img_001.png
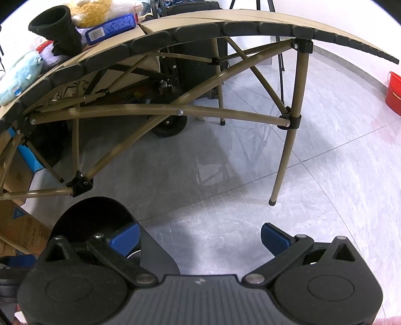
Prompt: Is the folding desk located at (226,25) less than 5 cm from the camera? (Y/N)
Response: N

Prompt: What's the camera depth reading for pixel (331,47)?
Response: Approximately 133.2 cm

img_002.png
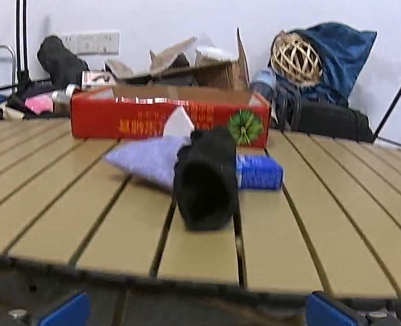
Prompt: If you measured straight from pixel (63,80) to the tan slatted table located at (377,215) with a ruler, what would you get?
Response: Approximately 112.1 cm

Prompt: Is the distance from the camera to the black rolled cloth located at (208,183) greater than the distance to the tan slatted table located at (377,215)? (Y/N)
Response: N

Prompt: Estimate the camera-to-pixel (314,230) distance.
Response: Approximately 27.9 cm

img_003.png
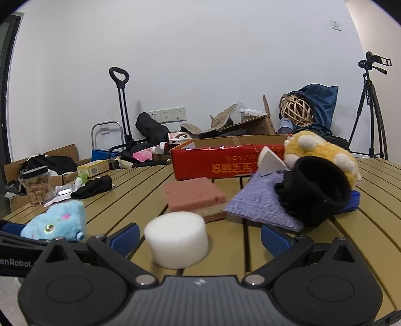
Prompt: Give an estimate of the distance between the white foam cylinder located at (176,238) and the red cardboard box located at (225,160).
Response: Approximately 26.6 cm

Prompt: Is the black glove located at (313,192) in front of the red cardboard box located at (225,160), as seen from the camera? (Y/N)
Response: Y

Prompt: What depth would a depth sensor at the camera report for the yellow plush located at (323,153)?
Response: Approximately 17.8 cm

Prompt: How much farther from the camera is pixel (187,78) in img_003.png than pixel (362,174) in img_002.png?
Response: 59.6 cm

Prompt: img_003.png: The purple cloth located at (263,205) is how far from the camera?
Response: Approximately 20.4 cm

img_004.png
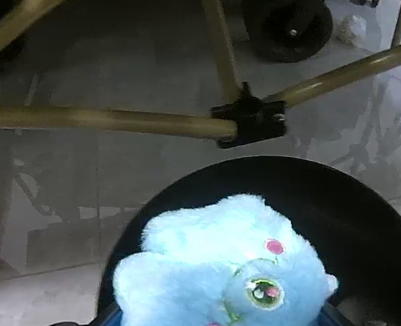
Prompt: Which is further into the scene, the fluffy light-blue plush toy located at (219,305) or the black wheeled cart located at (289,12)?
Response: The black wheeled cart

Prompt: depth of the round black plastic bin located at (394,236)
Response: Approximately 25.0 cm

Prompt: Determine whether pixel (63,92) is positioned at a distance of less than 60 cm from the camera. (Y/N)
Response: N

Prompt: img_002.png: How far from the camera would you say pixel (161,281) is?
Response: Approximately 19.9 cm

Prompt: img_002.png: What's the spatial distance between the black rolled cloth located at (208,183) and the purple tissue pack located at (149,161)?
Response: Approximately 10.0 cm

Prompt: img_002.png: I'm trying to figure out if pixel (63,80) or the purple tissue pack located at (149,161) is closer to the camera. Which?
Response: The purple tissue pack located at (149,161)

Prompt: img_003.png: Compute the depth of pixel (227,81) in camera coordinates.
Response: Approximately 102.3 cm

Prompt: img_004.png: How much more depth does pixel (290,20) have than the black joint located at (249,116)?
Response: Approximately 43.9 cm

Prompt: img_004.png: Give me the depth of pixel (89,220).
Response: Approximately 59.3 cm

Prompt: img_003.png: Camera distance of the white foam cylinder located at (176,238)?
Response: Approximately 15.0 cm

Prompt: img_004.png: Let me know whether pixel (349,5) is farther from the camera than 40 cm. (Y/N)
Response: Y

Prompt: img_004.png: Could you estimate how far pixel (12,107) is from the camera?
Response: Approximately 21.2 cm

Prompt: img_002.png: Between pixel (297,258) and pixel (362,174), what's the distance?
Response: Approximately 28.5 cm

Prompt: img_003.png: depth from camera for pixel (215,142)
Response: Approximately 60.6 cm

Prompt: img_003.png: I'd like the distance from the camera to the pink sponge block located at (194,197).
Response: Approximately 23.1 cm

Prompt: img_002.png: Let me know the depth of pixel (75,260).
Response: Approximately 21.6 cm

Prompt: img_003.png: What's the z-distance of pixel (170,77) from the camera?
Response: Approximately 106.6 cm

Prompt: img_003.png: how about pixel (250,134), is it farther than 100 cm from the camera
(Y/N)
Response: N

